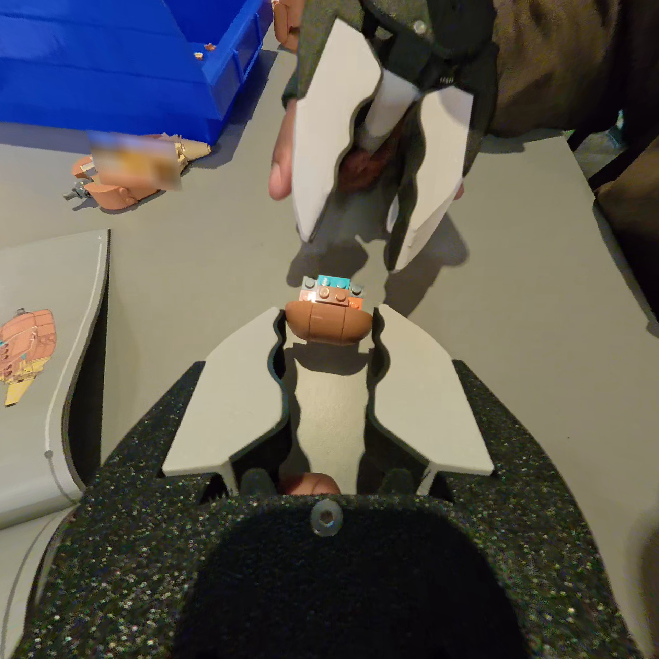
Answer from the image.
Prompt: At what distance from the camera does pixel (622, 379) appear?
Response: ~16.9cm

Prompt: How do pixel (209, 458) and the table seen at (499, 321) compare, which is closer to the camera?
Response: pixel (209, 458)

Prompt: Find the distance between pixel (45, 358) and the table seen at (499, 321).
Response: ~26.6cm

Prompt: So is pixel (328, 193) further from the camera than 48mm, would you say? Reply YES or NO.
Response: YES

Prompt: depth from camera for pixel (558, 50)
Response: ~22.3cm

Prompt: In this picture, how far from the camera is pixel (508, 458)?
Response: ~6.4cm

